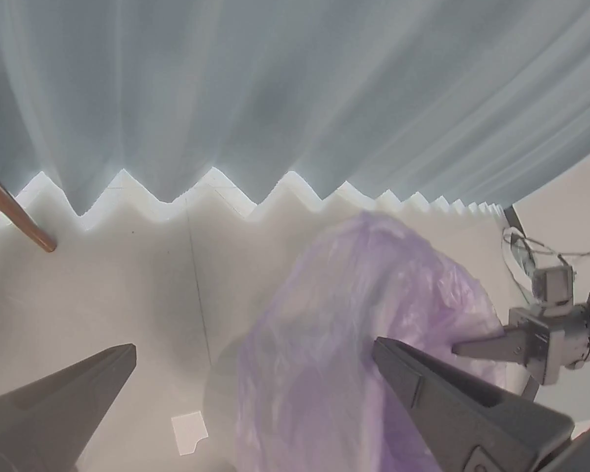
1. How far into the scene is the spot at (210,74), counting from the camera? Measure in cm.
30.7 cm
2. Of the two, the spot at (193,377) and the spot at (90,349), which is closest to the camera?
The spot at (90,349)
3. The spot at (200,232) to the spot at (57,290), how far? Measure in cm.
32.3 cm
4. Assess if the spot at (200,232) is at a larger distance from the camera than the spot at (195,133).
Yes
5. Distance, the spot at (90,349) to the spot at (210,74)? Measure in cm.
51.4 cm
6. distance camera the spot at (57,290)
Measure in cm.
34.2 cm
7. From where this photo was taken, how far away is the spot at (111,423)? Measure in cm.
34.1 cm
